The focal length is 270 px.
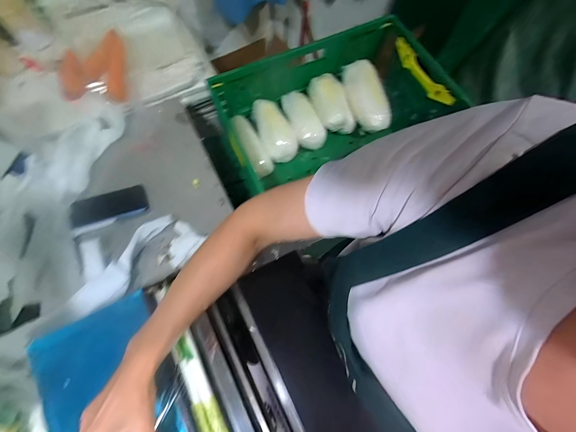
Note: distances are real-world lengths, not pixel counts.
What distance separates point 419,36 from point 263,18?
1.365 meters

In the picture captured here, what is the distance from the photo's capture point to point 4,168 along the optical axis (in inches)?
22.07

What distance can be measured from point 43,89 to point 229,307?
758mm

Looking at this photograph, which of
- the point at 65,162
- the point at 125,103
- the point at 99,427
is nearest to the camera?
the point at 99,427

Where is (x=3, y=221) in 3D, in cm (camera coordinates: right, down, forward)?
(-56.5, 1.1, 53.3)

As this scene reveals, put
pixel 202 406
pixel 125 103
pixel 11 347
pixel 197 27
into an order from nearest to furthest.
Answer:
pixel 202 406 < pixel 11 347 < pixel 125 103 < pixel 197 27

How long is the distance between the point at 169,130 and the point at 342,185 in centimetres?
59.9

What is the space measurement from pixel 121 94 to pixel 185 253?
1.514 feet

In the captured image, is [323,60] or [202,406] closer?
[202,406]

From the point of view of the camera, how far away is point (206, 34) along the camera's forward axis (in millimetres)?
1020

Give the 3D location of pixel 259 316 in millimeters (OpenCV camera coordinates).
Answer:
(-50, 176, 471)

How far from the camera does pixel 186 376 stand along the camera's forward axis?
1.278ft

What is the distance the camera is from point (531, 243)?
155mm

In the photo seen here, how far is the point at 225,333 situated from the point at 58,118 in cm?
70.6

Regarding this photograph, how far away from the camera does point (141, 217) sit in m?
0.629

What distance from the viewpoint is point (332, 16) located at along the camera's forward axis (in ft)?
4.080

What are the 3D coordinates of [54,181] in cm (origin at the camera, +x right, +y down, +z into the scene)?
(-51.8, -7.7, 59.5)

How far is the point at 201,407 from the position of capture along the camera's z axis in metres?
0.378

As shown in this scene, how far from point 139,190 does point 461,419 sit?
68.2cm

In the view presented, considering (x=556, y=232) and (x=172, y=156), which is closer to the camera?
(x=556, y=232)

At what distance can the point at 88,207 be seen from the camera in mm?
603

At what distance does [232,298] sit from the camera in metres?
0.481
